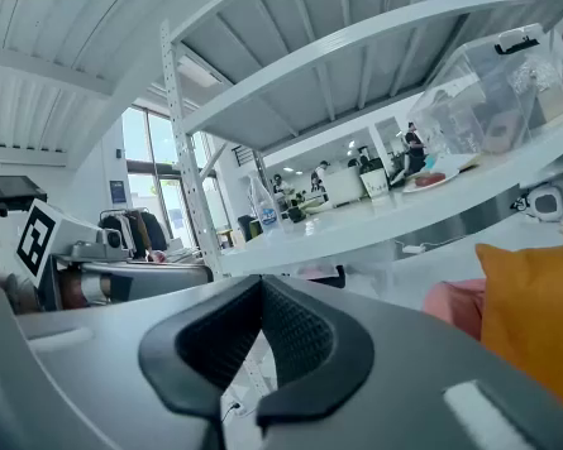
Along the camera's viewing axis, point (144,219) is 10.0 feet out.
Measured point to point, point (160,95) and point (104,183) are 9.4 feet apart.
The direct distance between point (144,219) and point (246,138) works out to 10.7 feet.
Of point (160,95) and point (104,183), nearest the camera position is point (104,183).
